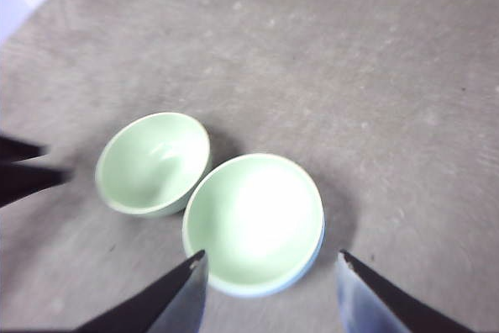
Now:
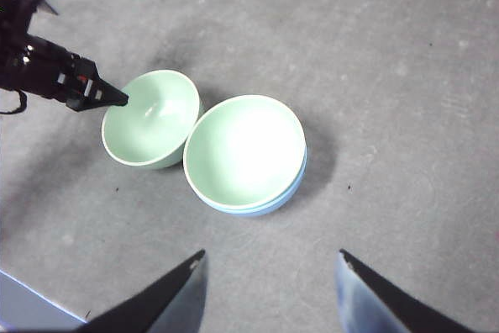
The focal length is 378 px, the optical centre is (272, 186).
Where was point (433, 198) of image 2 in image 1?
[472, 277]
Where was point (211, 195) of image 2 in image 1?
[215, 270]
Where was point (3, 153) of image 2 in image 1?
out of view
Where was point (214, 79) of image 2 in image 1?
[221, 123]
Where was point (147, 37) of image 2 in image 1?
[150, 73]
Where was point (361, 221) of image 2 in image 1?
hidden
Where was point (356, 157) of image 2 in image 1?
[380, 222]
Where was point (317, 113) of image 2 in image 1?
[335, 167]
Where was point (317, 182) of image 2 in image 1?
[336, 249]
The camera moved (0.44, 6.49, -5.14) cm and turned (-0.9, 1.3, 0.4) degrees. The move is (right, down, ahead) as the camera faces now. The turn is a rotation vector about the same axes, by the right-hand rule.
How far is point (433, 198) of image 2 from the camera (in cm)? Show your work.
Match in image 1: (472, 277)
Lens distortion: small
Corrected for the turn = (472, 277) rotated by (0.9, -1.3, -0.4) degrees = (461, 268)
Parallax in y = 268 − 198 = 70 px
Pixels from centre = 268 − 186 = 82 px
Depth = (focal length × move down − pixels from centre × move ahead) ÷ parallax = (378 × 6.49 − 82 × (-5.14)) ÷ 70 = (2453.22 − (-421.48)) ÷ 70 = 2874.7 ÷ 70 = 41.1 cm
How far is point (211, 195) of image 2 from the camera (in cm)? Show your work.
Match in image 1: (215, 270)
Lens distortion: small
Corrected for the turn = (215, 270) rotated by (0.9, -1.3, -0.4) degrees = (207, 265)
Parallax in y = 265 − 195 = 70 px
Pixels from centre = 265 − 186 = 79 px
Depth = (focal length × move down − pixels from centre × move ahead) ÷ parallax = (378 × 6.49 − 79 × (-5.14)) ÷ 70 = (2453.22 − (-406.06)) ÷ 70 = 2859.28 ÷ 70 = 40.8 cm
